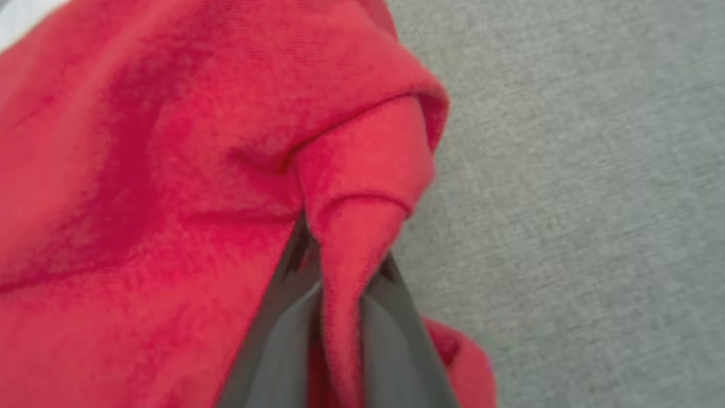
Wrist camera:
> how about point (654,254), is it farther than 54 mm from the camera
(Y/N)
Y.
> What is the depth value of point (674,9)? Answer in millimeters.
152 mm.
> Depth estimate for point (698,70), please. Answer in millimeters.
144 mm.
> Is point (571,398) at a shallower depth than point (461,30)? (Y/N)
Y.
